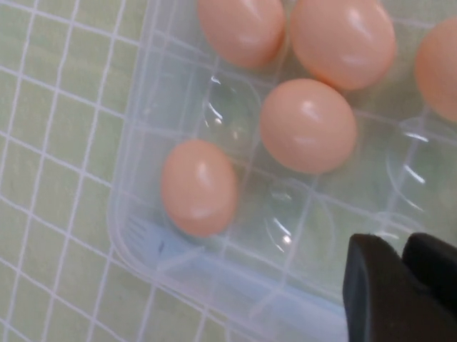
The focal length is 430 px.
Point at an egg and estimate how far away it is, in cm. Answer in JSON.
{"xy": [198, 186], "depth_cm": 22.0}
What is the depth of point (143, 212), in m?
0.284
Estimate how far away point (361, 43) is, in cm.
18.9
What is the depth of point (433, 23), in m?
0.207
